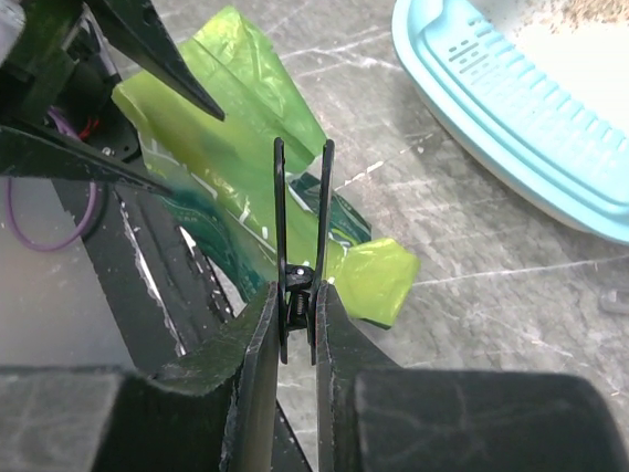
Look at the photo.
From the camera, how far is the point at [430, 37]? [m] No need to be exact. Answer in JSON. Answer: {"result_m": 0.37}
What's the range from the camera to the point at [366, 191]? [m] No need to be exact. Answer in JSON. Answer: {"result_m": 0.46}
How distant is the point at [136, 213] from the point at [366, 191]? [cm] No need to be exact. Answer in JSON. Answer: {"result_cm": 26}
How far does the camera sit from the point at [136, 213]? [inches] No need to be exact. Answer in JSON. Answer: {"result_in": 19}
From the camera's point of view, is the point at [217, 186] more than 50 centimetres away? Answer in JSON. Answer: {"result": false}
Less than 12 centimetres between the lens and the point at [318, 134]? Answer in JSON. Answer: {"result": false}
